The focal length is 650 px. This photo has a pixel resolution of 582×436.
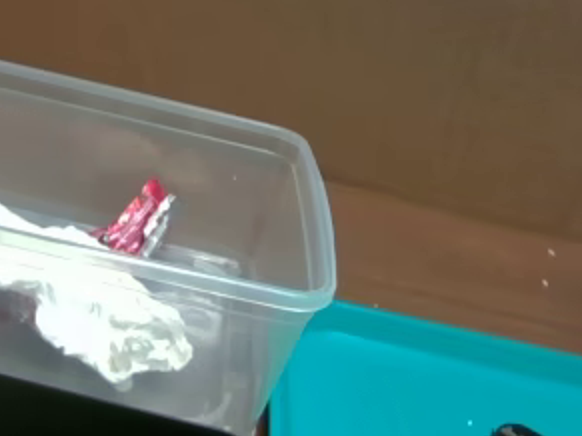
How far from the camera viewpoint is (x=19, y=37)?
1.906 ft

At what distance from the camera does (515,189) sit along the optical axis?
25.66 inches

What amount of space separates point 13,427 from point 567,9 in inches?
20.77

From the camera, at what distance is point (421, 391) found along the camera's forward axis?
0.398 metres

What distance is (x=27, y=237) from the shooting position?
0.234m

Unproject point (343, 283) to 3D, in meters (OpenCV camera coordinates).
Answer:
(0.035, 0.047, 0.481)

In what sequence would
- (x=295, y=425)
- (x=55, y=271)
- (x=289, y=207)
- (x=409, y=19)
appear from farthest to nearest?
(x=409, y=19), (x=289, y=207), (x=295, y=425), (x=55, y=271)

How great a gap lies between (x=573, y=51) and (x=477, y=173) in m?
0.127

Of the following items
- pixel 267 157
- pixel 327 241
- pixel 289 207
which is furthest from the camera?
pixel 267 157

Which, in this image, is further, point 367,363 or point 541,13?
point 541,13

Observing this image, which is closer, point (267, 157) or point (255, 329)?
point (255, 329)

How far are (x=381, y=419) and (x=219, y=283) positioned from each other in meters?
0.165

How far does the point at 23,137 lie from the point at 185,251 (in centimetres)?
13.0

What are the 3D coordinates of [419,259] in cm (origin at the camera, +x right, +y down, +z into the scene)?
(9.9, 3.3, 54.8)

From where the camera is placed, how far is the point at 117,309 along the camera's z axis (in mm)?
266

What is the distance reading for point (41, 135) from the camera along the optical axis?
0.392 metres

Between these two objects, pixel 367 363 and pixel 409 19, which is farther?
pixel 409 19

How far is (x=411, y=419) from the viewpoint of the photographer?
374 mm

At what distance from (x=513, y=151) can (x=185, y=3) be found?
12.79 inches

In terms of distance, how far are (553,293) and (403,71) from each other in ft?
0.728

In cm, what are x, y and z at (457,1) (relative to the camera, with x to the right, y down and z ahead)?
(13.3, -17.8, 56.6)

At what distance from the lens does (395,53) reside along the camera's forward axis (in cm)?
58.7

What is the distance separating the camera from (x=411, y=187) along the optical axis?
2.130 ft
